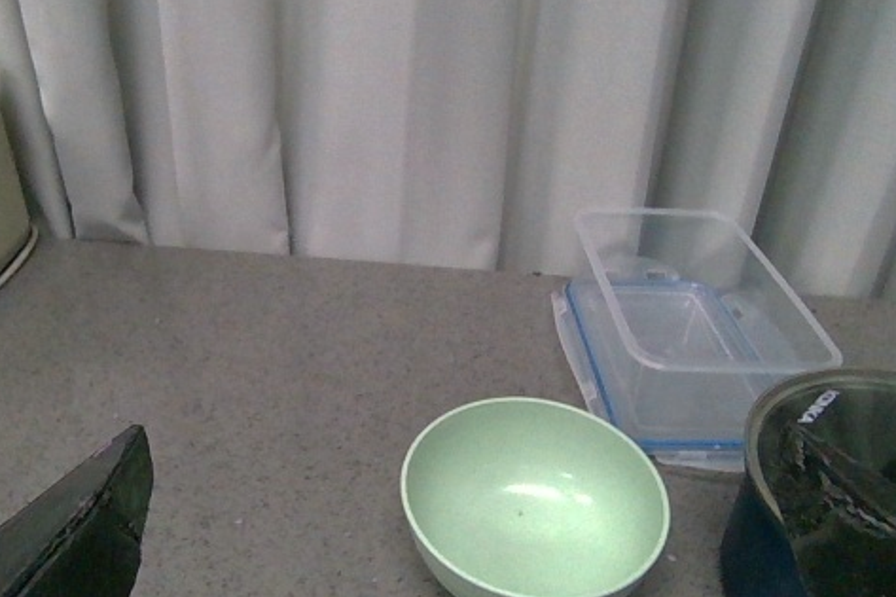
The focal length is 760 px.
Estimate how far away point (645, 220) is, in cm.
62.3
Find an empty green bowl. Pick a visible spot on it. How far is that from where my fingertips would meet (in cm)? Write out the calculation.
Where the fingertips would meet: at (444, 444), depth ≈ 10.0 cm
Empty green bowl: at (537, 510), depth ≈ 43.2 cm
Forward = object depth − fingertip depth = 43.2 − 10.0 = 33.2 cm
Right of the fingertips ≈ 7.9 cm
Down from the fingertips ≈ 11.3 cm
Total distance = √(forward² + right² + down²) = √(33.2² + 7.9² + 11.3²) = 35.9 cm
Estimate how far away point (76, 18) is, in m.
0.590
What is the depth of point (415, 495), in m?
0.392
